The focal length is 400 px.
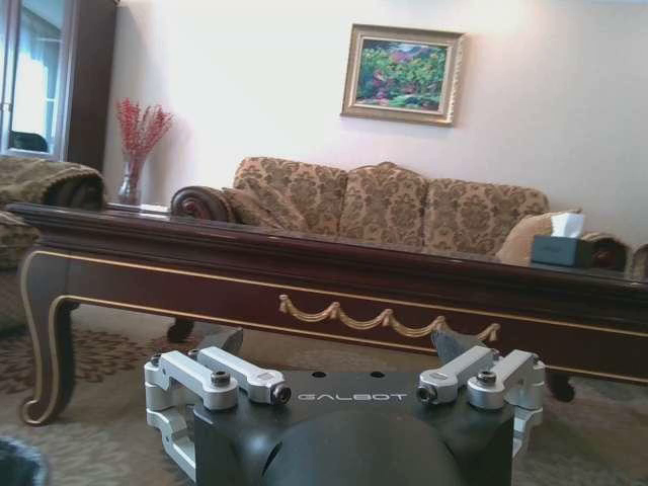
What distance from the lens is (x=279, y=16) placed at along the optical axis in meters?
2.865

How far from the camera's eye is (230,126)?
2.934 meters

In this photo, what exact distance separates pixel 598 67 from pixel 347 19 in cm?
175.1

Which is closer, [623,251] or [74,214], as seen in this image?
[74,214]

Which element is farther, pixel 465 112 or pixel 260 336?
pixel 465 112

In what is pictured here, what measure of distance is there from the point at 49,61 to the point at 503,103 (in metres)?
3.149

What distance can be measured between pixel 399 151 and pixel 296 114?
0.794m

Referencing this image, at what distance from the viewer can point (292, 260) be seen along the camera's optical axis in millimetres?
828

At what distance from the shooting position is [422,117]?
9.188 feet

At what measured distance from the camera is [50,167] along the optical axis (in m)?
1.549

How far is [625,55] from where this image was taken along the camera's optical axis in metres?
2.649

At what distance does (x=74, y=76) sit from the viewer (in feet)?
8.624

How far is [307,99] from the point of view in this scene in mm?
2873

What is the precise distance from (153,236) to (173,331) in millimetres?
868

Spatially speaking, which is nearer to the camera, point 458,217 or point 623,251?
point 623,251

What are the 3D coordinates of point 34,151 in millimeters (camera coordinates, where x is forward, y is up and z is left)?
(2732, 660, 1983)

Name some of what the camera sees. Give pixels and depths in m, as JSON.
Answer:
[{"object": "table", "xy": [305, 273], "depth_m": 0.832}]

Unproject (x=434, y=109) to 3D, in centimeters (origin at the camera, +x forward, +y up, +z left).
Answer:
(278.9, 96.3, -81.4)
